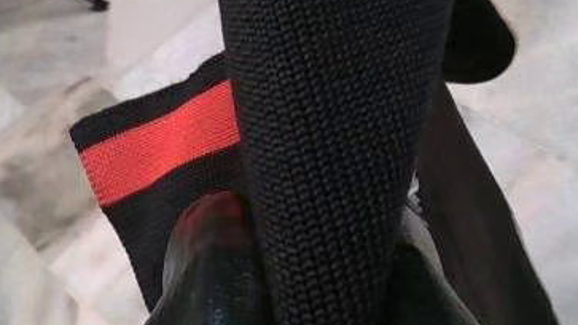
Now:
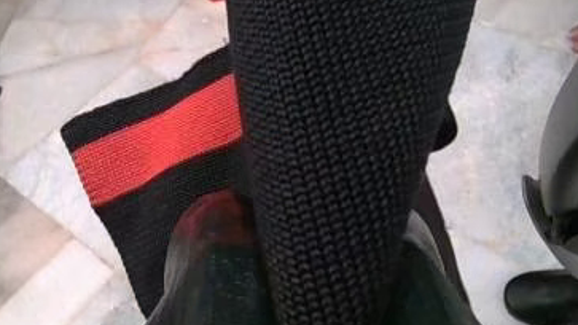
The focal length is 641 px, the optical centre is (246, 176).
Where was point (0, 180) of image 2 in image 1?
[106, 93]
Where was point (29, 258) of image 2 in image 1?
hidden
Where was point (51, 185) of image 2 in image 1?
hidden
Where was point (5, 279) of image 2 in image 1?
hidden
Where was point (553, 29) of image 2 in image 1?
out of view
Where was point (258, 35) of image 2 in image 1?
on the gripper
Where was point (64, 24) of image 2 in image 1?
out of view
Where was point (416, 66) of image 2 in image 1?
on the gripper
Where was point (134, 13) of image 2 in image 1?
out of view
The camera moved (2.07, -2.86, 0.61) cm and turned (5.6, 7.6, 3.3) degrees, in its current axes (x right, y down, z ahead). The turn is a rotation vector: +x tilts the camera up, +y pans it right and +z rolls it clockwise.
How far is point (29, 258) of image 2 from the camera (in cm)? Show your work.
In image 1: hidden, so can't triangulate
Depth ≈ 103.1 cm
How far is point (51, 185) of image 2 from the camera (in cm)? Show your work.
In image 1: hidden, so can't triangulate
Depth ≈ 108.1 cm
